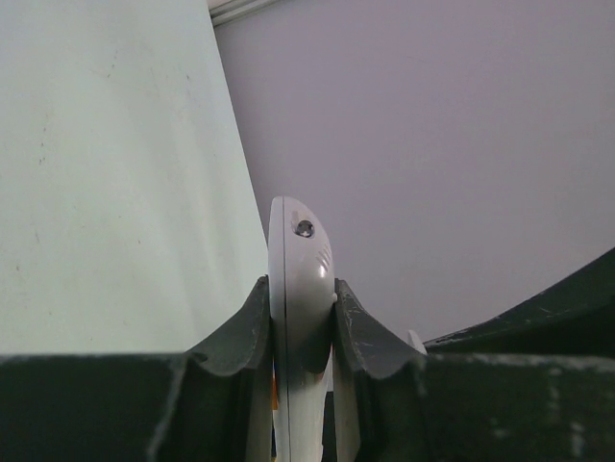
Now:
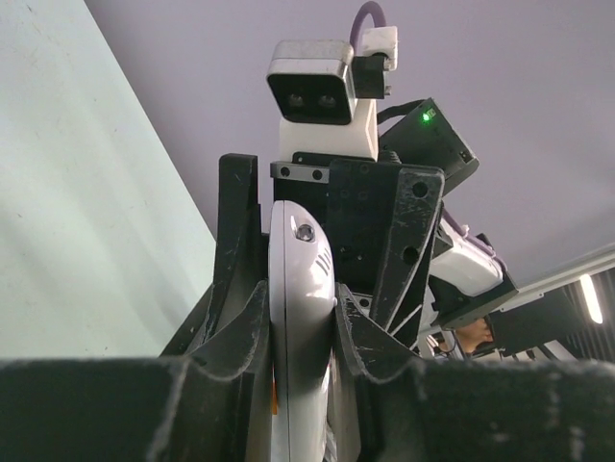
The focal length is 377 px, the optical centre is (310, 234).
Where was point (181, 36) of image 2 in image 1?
[296, 116]
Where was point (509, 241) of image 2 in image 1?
hidden
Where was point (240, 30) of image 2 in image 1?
[349, 119]
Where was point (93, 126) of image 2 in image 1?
[209, 178]
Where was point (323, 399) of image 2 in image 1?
moved
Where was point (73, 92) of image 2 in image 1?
[202, 147]
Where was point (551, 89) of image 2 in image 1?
out of view
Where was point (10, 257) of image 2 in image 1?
[123, 277]
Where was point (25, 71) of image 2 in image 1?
[174, 125]
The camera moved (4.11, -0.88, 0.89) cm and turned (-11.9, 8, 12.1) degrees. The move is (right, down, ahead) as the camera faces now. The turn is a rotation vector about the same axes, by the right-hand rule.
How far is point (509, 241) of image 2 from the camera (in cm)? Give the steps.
In image 1: hidden, so can't triangulate
Depth by eye ≈ 78.4 cm
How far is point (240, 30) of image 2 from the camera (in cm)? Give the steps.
In image 1: (349, 119)
Lens distortion: small
Without the rotation = (349, 119) rotated by (11.9, -8, -12.1) degrees = (262, 26)
Parallax in x = 262 − 240 = 22 px
Pixels from centre = 262 − 310 = -48 px
Depth = (focal length × move right − pixels from centre × move ahead) / parallax = (377 × 4.11 − (-48) × 0.89) / 22 = (1549.47 − (-42.72)) / 22 = 1592.19 / 22 = 72.4 cm
